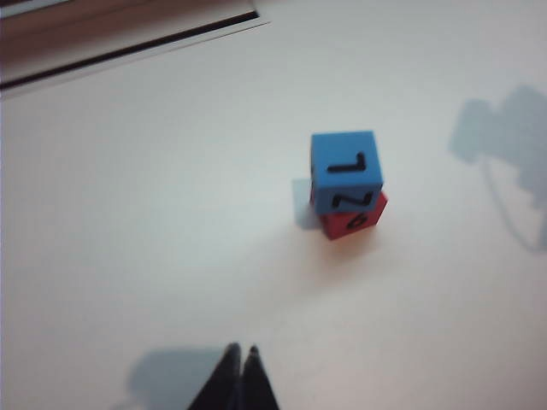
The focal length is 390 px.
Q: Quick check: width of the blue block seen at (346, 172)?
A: roughly 52 mm
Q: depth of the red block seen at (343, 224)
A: roughly 348 mm
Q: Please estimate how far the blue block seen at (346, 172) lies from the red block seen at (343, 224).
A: roughly 68 mm
